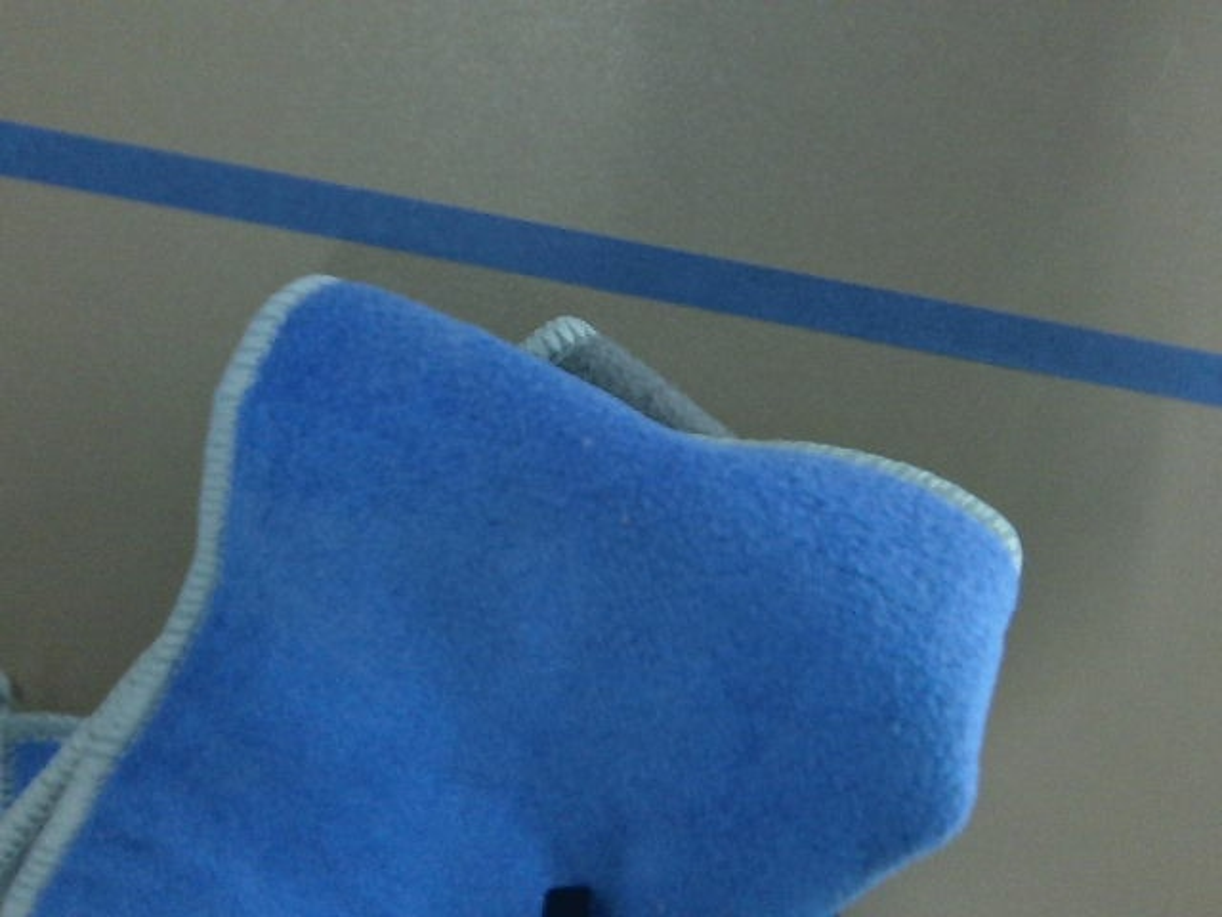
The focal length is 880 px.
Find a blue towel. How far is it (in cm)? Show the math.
Pixel: (575, 686)
Opposite edges: (180, 597), (1016, 597)
Span in the image = 1016 - 180 = 836 px
True span ≈ 14.5 cm
Depth = focal length * true span / span in the image = 880 * 14.5 / 836 = 15.3 cm
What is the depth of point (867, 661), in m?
0.133
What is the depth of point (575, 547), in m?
0.145
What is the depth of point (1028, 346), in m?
0.179
